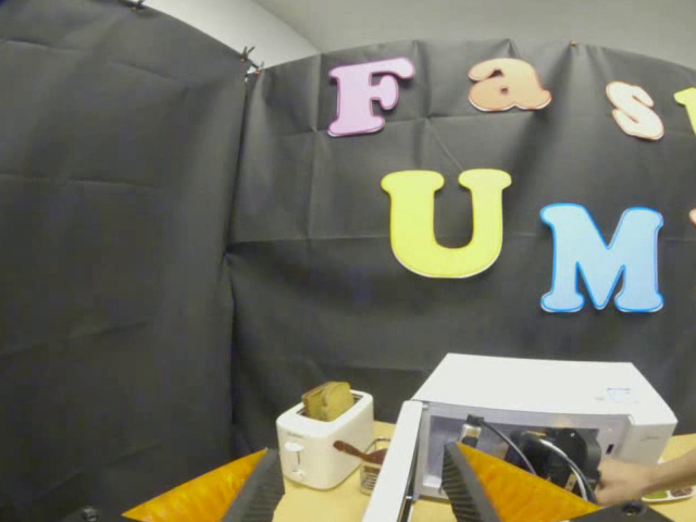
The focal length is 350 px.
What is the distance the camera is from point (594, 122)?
2.551ft

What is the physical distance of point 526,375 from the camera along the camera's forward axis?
1.869 feet

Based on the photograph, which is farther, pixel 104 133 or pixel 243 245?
pixel 243 245

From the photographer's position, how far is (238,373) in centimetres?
105.5

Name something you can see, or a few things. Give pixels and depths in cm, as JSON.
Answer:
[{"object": "white toaster", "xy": [322, 439], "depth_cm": 54.6}, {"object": "microwave oven", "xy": [537, 421], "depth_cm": 40.7}]

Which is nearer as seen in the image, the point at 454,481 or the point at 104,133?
the point at 454,481

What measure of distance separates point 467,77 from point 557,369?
1.003 meters

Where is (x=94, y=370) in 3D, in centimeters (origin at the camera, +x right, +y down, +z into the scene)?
(-63.2, 27.9, 64.7)

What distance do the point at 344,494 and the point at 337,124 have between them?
1.158 m

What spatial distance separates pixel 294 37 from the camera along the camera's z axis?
8.109ft

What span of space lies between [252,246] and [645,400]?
3.568 ft

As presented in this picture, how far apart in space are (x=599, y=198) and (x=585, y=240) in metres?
0.154

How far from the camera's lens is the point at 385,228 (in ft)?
3.155

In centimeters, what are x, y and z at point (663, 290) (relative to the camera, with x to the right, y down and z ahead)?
(87.4, 6.1, 66.4)

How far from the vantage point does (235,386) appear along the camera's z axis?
105.6cm

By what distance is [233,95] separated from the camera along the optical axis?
43.09 inches

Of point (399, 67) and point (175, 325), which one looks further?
point (399, 67)

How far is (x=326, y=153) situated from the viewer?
41.36 inches
